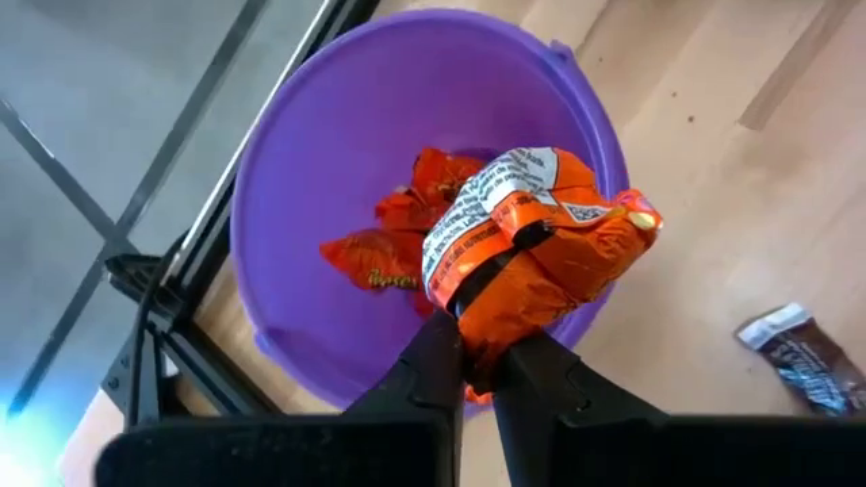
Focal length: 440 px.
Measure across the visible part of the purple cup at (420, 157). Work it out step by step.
Actual span ≈ 14.9 cm
Endpoints: (241, 297), (564, 45)
Span in pixels = √((564 - 241)² + (297 - 45)²) = 410 px
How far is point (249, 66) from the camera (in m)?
1.46
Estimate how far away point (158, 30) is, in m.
1.64
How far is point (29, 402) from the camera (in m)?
1.71
